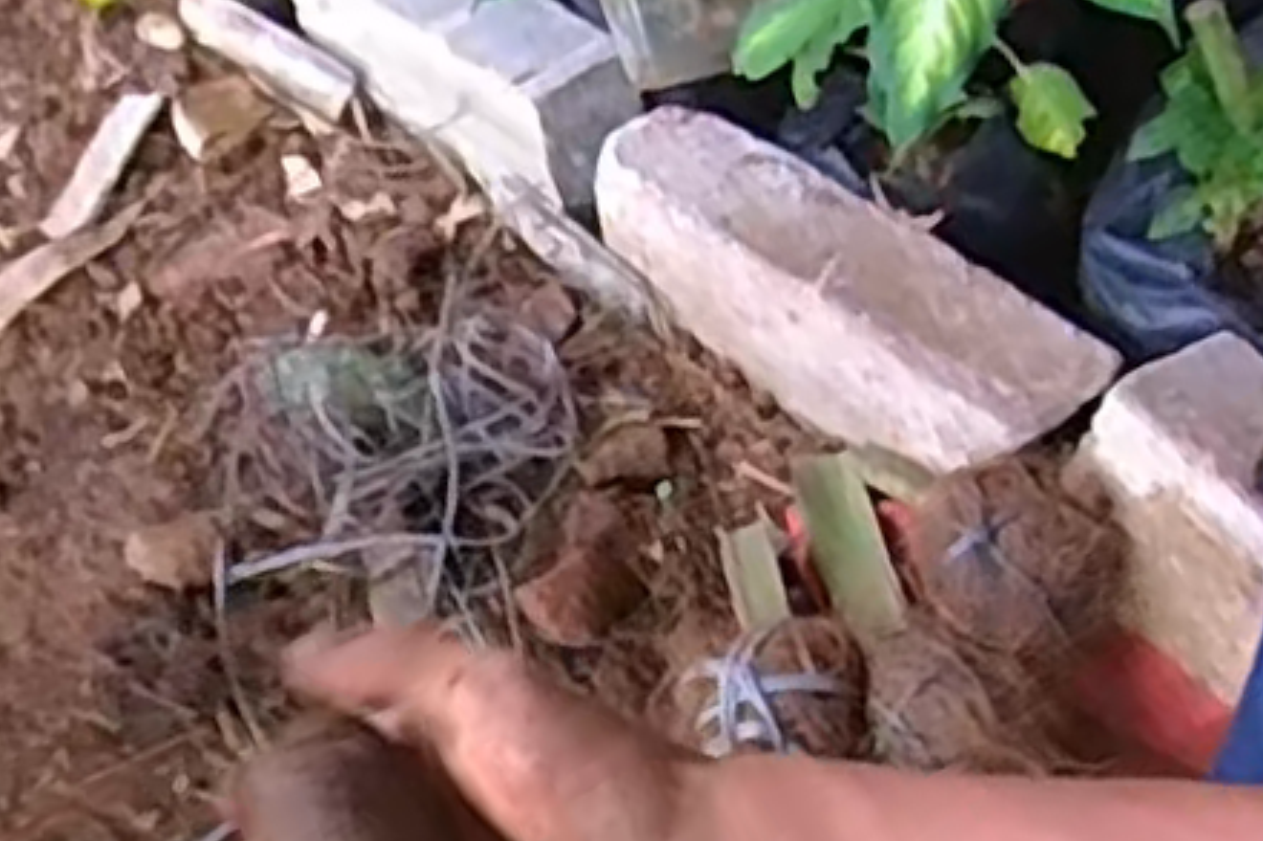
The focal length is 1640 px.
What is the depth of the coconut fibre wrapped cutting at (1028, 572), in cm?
80.3
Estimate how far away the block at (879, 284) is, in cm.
91.1
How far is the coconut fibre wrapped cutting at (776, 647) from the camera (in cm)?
82.9
